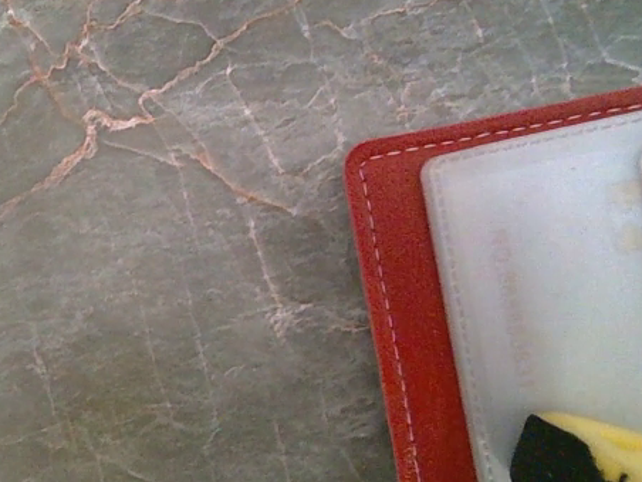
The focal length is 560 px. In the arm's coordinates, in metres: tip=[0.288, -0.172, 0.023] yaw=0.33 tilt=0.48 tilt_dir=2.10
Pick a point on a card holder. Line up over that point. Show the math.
Card holder: at (396, 361)
Where the gripper would land: (254, 417)
Gap right in the picture ~ 0.025 m
Gap up in the picture ~ 0.012 m
Picture right, in the arm's axes = (cos(yaw), sin(yaw)) = (cos(0.33), sin(0.33)) = (0.946, 0.324)
Picture up, in the arm's axes = (-sin(yaw), cos(yaw)) = (-0.324, 0.946)
Move = gap right * picture right + gap up * picture up = 0.025 * (0.946, 0.324) + 0.012 * (-0.324, 0.946) = (0.020, 0.019) m
Goal = tip + move = (0.288, -0.172) + (0.020, 0.019) = (0.308, -0.153) m
Distance to move = sqrt(0.020**2 + 0.019**2) = 0.028 m
Lined up already (within 0.02 m)? 0.028 >= 0.02, so no
